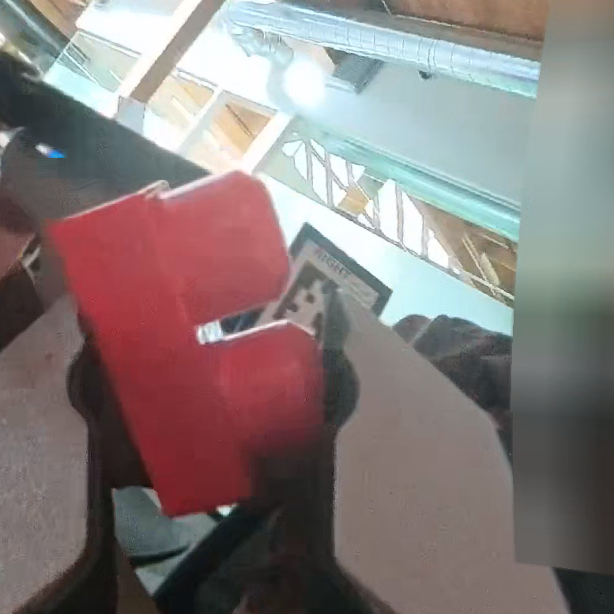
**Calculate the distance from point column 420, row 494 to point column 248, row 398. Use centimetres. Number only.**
4.4

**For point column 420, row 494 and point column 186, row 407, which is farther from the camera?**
point column 186, row 407

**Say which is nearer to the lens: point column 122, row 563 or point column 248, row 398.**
point column 248, row 398

